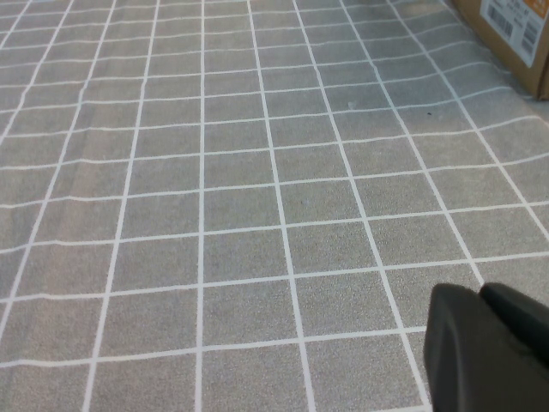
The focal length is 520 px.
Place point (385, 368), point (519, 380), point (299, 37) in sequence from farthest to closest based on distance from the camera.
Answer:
point (299, 37) > point (385, 368) > point (519, 380)

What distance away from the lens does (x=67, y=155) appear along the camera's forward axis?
0.387 m

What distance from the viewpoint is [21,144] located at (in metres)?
0.401

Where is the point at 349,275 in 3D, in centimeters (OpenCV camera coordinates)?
(4.3, 3.2, 28.6)

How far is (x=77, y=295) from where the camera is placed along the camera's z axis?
11.27 inches

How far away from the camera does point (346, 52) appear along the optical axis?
0.480m

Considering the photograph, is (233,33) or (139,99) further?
(233,33)

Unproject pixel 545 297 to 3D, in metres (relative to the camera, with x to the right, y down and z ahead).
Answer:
(0.139, 0.041, 0.267)

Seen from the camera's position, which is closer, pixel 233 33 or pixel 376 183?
pixel 376 183

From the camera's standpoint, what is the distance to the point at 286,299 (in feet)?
0.904

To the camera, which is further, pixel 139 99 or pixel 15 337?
pixel 139 99

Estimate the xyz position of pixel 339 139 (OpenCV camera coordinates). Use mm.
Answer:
(49, -57, 381)

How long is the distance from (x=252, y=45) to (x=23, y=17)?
0.938ft

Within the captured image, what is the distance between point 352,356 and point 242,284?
72 millimetres

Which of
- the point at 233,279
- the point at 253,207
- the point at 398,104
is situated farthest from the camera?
the point at 398,104

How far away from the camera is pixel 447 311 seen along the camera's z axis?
0.320ft

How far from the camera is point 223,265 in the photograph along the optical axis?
0.296m

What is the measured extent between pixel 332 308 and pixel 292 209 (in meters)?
0.080

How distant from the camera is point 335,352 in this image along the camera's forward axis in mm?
251

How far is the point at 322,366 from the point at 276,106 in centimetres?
23.7

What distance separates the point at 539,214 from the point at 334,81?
20.3 cm

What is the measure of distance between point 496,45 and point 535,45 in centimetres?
6.7

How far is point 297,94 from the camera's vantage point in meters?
0.432
